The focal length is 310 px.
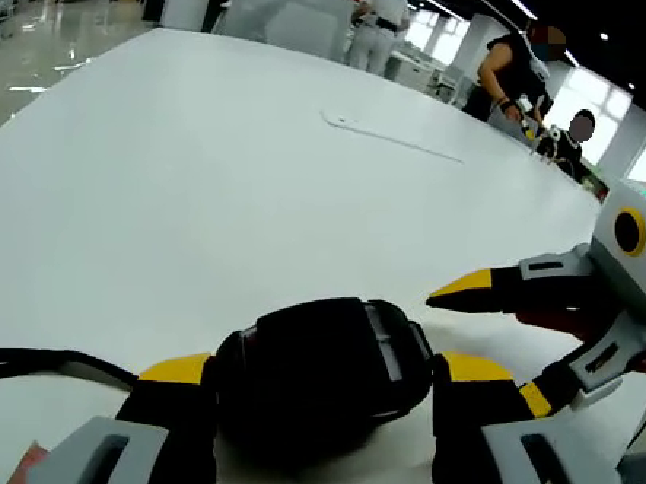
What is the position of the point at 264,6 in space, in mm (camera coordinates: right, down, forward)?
(-223, -832, 850)

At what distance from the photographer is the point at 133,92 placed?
36.1 cm

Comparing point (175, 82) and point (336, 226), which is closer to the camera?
point (336, 226)

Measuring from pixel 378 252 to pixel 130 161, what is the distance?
10.16 inches

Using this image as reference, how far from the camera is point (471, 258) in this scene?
1.057 feet

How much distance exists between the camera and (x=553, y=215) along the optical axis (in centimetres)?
60.1

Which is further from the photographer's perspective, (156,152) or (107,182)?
(156,152)

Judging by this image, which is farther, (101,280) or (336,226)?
(336,226)

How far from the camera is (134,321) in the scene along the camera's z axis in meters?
0.157

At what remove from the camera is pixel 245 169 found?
305mm

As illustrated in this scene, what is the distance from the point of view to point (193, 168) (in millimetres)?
279

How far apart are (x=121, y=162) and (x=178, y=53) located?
49.8cm

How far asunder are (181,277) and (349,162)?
272 mm

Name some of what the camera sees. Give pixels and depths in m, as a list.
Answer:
- tape measure (315, 365): 0.088 m

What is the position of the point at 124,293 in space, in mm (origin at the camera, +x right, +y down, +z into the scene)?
(-127, 36, 166)

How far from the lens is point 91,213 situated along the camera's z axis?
7.76 inches

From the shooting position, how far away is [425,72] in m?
3.098

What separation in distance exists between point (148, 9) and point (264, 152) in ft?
17.747
